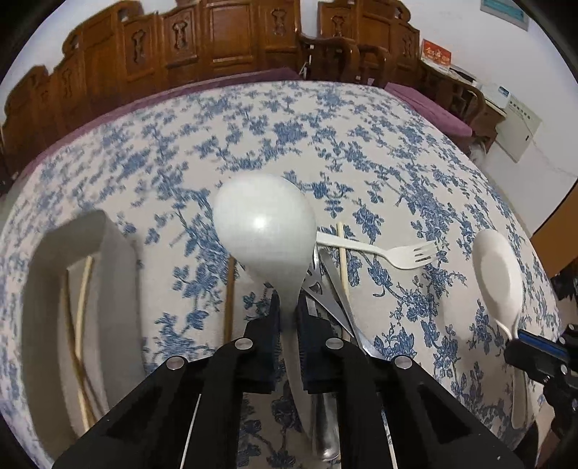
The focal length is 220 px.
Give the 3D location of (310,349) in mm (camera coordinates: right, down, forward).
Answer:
(8, 40, 78)

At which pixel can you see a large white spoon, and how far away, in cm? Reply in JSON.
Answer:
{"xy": [264, 227], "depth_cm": 9.6}

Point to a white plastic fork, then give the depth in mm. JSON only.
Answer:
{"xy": [397, 253], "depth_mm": 187}

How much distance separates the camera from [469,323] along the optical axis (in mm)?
150

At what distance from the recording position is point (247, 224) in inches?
3.75

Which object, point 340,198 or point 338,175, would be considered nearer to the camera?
point 340,198

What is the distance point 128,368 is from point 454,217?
355mm

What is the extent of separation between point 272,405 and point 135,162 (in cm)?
33.6

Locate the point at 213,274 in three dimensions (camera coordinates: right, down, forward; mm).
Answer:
(-60, 23, 169)

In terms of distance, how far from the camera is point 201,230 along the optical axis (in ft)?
0.63

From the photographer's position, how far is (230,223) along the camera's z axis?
0.316ft

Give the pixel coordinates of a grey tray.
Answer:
(47, 289)

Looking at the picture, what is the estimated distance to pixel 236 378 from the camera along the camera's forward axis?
0.211 ft

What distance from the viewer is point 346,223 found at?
0.20 metres

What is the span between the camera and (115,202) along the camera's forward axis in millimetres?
208

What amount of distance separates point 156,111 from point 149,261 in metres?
0.39

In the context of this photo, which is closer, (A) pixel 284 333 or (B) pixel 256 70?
(A) pixel 284 333

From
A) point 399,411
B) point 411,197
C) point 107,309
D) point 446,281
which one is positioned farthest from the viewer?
point 411,197

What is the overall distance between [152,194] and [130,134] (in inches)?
8.93

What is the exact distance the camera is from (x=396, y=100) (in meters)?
0.45
